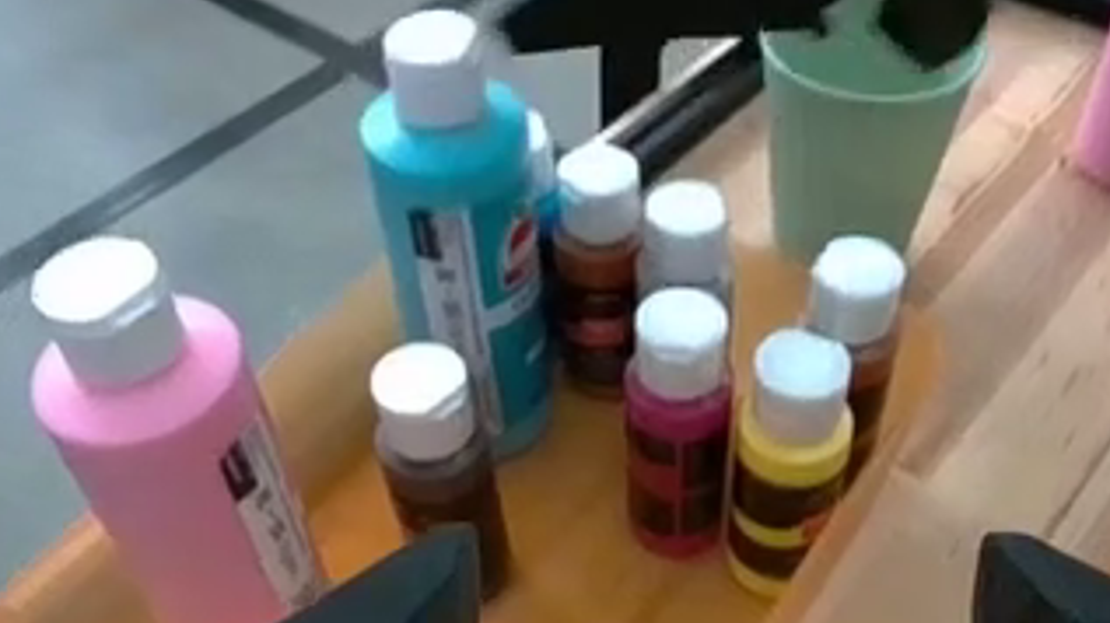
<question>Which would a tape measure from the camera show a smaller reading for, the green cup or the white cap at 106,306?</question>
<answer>The white cap</answer>
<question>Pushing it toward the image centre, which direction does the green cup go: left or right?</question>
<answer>Left</answer>
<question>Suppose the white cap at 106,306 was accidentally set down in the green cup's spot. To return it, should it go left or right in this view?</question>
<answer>Left</answer>
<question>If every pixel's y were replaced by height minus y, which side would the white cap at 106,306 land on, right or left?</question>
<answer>Left</answer>
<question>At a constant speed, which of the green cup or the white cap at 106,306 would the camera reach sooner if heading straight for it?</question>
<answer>The white cap</answer>
